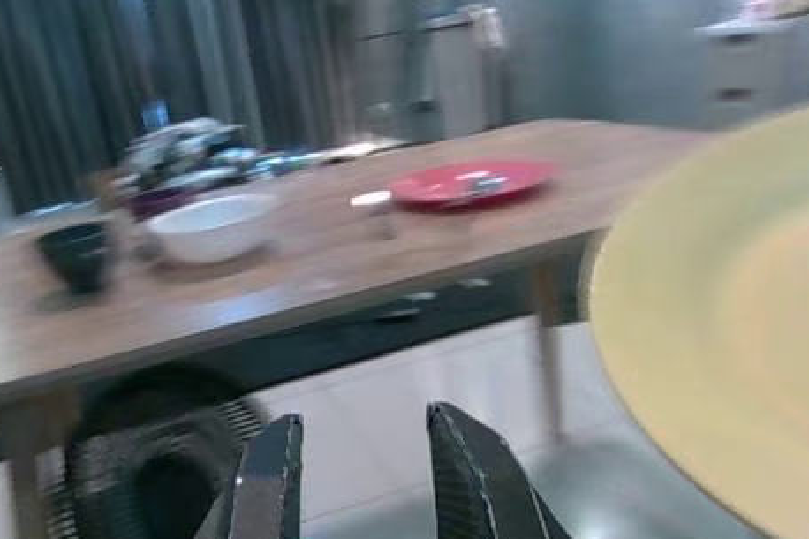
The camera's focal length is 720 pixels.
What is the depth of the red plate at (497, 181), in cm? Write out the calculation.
Real size ≈ 18.8 cm
Edge pixels: (394, 196), (553, 173)
Size in the image = √((553 - 394)² + (196 - 173)²) = 161 px
Distance = focal length × real size / size in the image = 720 × 18.8 / 161 = 84.1 cm
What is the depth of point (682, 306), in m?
0.198
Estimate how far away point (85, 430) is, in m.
0.753
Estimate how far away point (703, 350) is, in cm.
18.4
